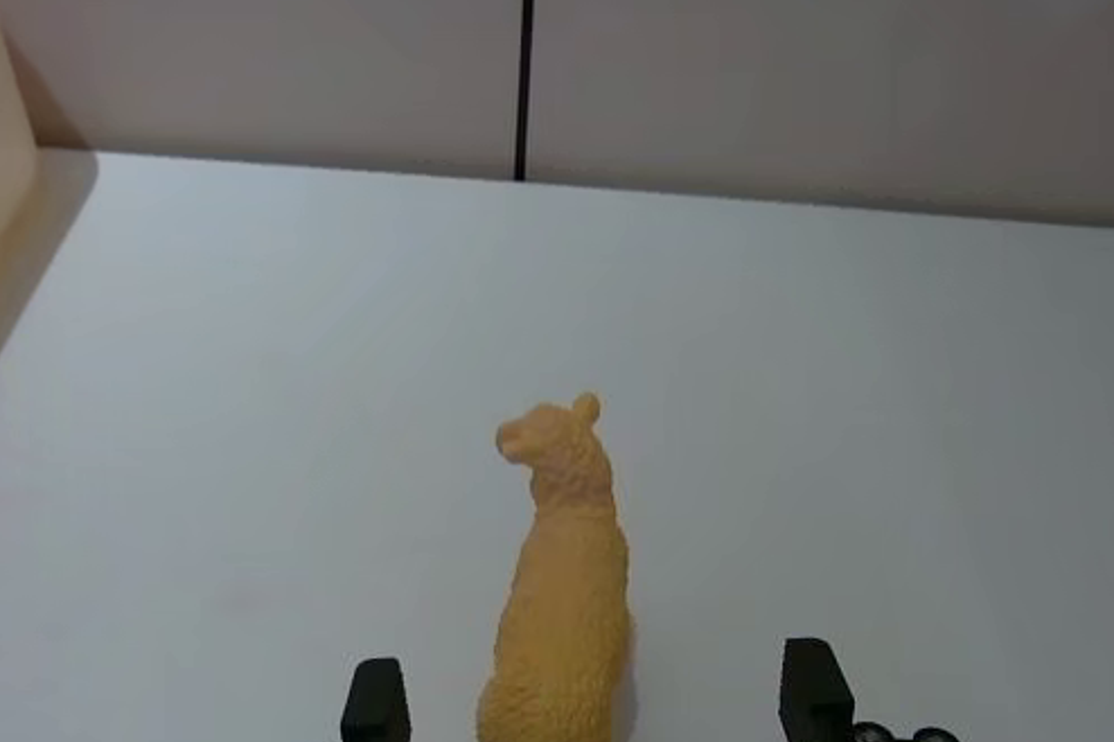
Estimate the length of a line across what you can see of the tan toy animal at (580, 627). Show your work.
Physical span ≈ 2.7 cm
Endpoints: (498, 622), (631, 631)
Span in the image = √((631 - 498)² + (631 - 622)²) = 133 px
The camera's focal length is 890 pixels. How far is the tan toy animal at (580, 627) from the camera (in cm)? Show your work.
Depth = focal length × physical span / span in the image = 890 × 2.7 / 133 = 18.1 cm
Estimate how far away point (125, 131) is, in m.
0.361
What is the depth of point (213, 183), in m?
0.351
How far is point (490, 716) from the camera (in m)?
0.168
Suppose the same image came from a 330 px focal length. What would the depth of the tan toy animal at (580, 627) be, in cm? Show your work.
Depth = focal length × physical span / span in the image = 330 × 2.7 / 133 = 6.7 cm
